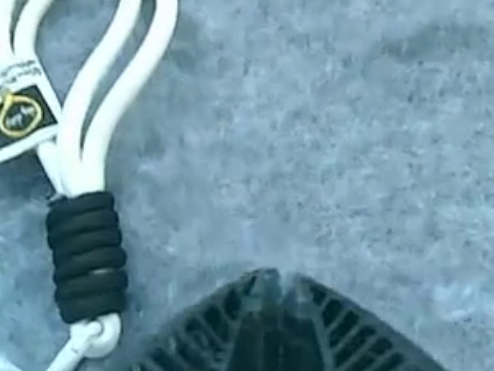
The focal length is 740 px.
Q1. Please report the distance between the lens and the black grip near column 86, row 250.
A1. 180 millimeters.

Q2. What is the true length of the black grip near column 86, row 250, not its size in pixels?
A2. 30 millimeters.

Q3. Can I get the width of the black grip near column 86, row 250?
A3. 17 millimeters.

